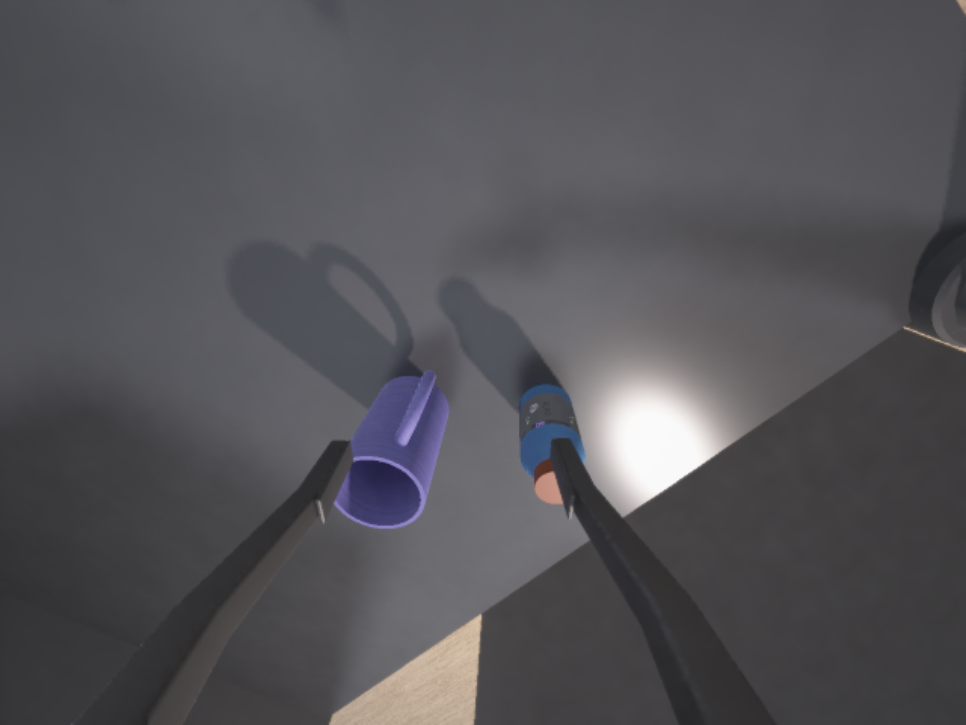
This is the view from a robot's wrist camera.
Q: For alignment with the spot at (163, 197), how much vertical motion in the tool frame does the gripper need?
A: Up: 103 mm.
Q: The spot at (538, 299) — how much sideways and how much up or down to line up?
A: Right: 61 mm, up: 29 mm.
Q: Please give the three-axis offset from the jaws to the spot at (492, 23).
A: Right: 23 mm, up: 197 mm, forward: 146 mm.
Q: how far is the bottle in front of gripper along the direction its pointing
A: 93 mm.
Q: Looking at this frame, how far are the fingertips from the mug?
A: 107 mm.
Q: how far is the spot at (538, 299) in front of gripper along the direction its pointing
A: 152 mm.
Q: Is the gripper lined up with the bottle to within 48 mm? True or false?
A: False.
